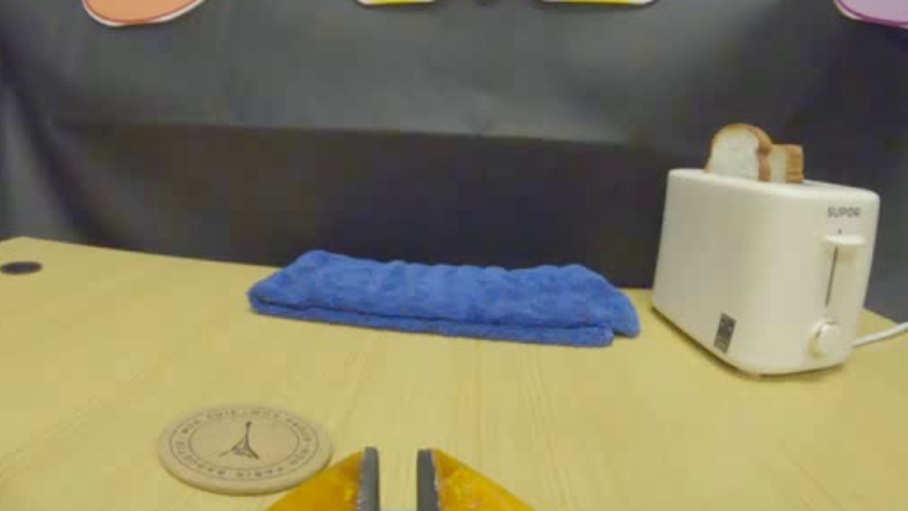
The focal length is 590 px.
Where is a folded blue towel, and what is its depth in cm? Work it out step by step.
Pixel: (445, 298)
Opposite edges: (252, 286), (636, 310)
Apparent size = √((636 − 252)² + (310 − 286)²) = 385 px
Real size ≈ 37.5 cm
Depth = focal length × real size / apparent size = 590 × 37.5 / 385 = 57.5 cm
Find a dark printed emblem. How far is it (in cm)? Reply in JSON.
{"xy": [244, 447], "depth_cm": 28.8}
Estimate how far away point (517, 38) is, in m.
0.628
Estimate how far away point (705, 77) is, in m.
0.567
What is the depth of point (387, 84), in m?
0.681
